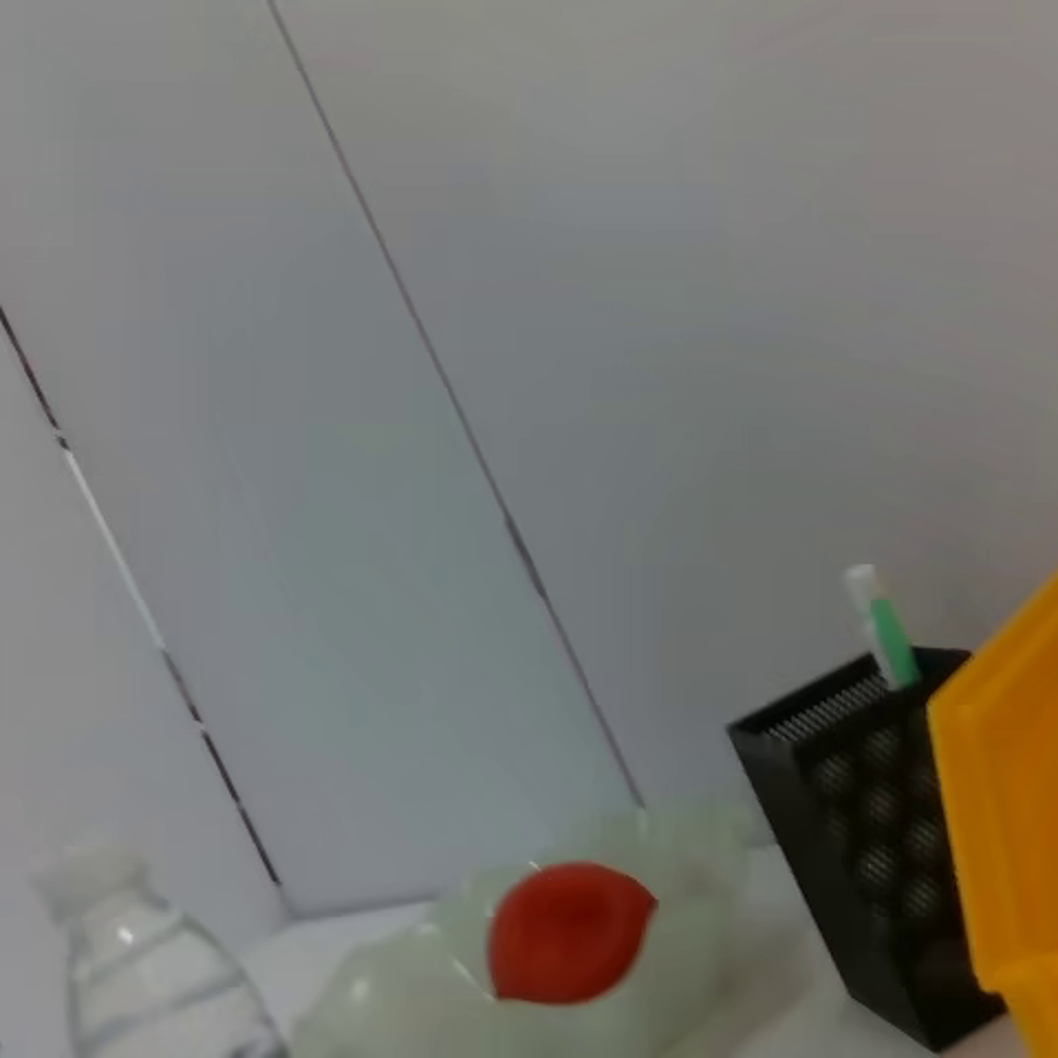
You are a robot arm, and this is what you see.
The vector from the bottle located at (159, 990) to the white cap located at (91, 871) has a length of 0.043 meters.
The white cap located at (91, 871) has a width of 0.018 meters.
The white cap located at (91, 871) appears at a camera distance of 0.419 meters.
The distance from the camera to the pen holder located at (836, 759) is 0.433 meters.
